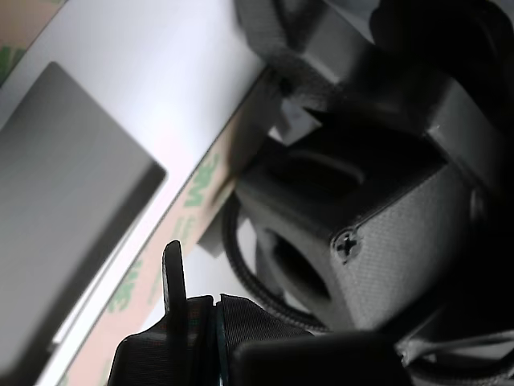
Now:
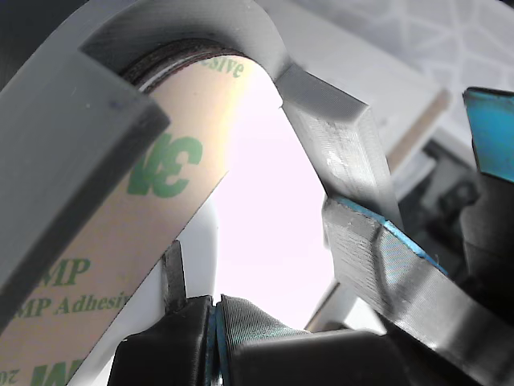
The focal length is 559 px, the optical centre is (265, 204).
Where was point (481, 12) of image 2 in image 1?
out of view
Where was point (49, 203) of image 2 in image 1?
out of view
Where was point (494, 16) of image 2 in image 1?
out of view
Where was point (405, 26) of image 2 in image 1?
out of view
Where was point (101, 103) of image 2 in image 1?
out of view
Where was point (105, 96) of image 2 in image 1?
out of view
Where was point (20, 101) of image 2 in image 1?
out of view
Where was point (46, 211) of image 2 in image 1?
out of view
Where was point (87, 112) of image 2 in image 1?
out of view
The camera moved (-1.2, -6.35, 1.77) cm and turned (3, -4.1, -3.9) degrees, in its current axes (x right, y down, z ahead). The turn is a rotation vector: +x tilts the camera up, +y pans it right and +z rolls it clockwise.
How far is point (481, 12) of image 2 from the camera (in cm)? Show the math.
In image 1: out of view, so can't triangulate
Estimated depth ≈ 198.9 cm
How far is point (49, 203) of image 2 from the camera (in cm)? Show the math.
In image 1: out of view, so can't triangulate
Estimated depth ≈ 6.5 cm
